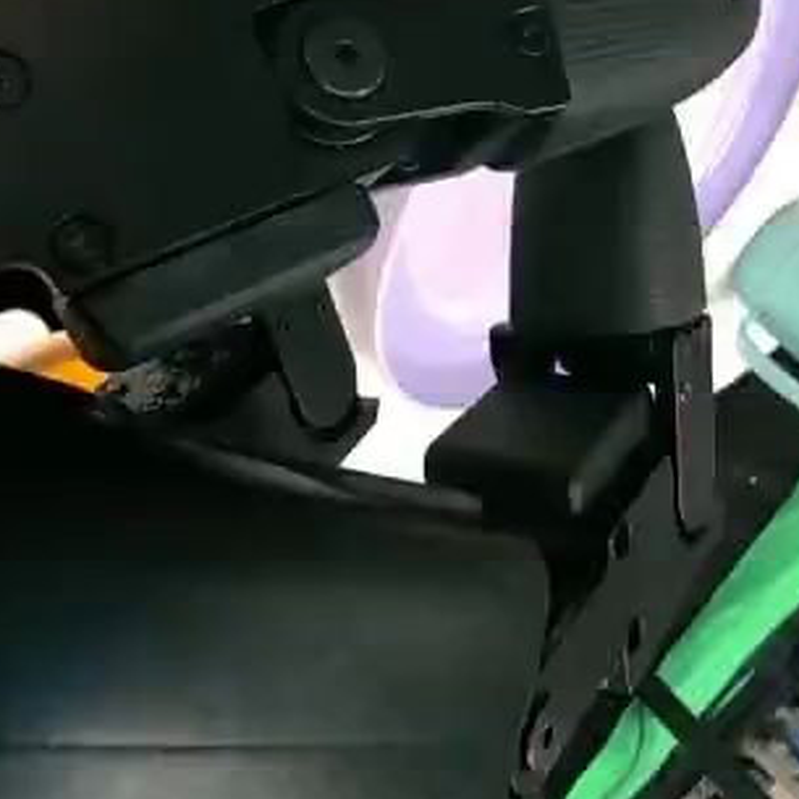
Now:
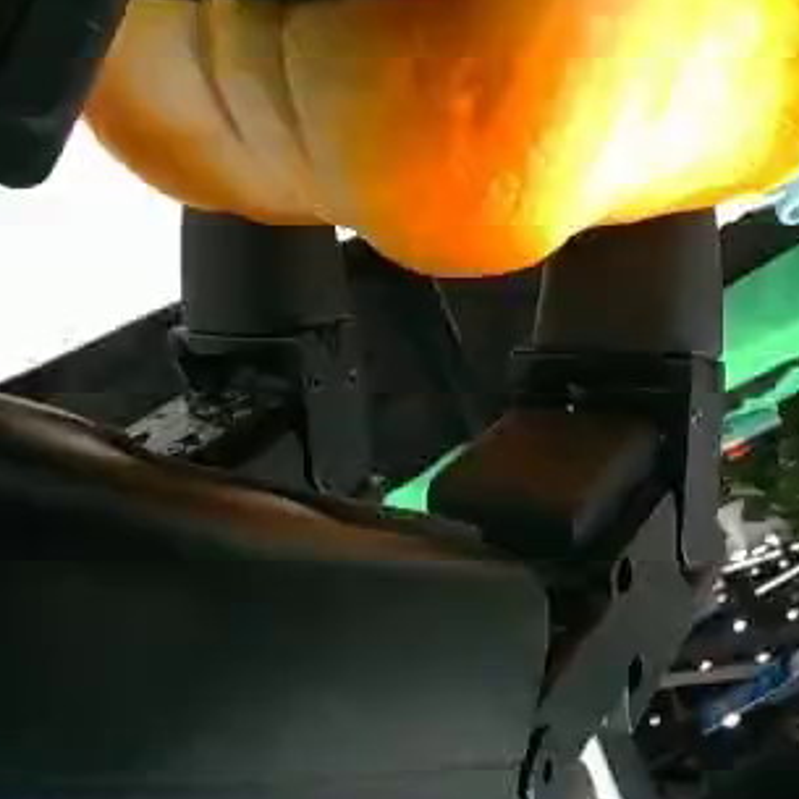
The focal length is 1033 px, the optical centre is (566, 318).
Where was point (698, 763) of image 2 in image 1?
out of view
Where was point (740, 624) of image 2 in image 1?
out of view
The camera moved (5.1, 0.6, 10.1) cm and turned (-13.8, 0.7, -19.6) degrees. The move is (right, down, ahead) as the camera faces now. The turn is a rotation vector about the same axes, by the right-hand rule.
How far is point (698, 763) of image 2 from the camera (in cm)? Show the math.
In image 1: out of view, so can't triangulate
Estimated depth ≈ 455.3 cm
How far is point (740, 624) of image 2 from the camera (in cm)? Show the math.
In image 1: out of view, so can't triangulate
Estimated depth ≈ 461.9 cm
